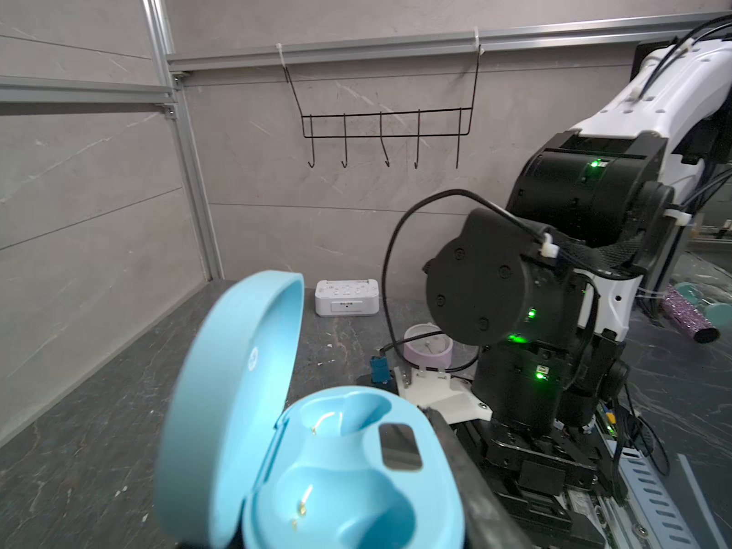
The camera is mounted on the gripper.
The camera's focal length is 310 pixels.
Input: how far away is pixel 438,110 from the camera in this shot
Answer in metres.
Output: 0.607 m
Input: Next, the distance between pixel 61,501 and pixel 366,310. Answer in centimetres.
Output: 50.3 cm
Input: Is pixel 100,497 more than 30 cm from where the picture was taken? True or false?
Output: true
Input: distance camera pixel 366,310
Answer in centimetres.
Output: 66.7 cm
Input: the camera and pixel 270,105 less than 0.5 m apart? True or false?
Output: false
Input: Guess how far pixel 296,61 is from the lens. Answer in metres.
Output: 0.590 m
